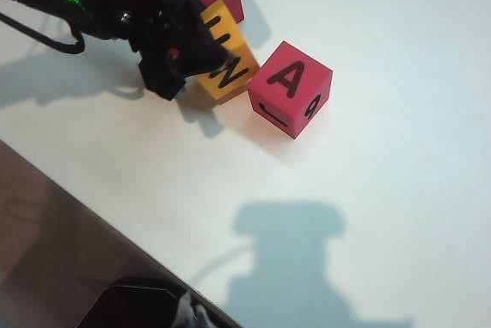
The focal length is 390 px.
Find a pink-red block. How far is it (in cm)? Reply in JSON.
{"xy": [289, 89], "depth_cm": 31.5}
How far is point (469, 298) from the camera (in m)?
0.299
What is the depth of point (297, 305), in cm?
31.9
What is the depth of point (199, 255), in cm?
34.3
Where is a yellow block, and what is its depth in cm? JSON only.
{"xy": [243, 65], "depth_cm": 33.5}
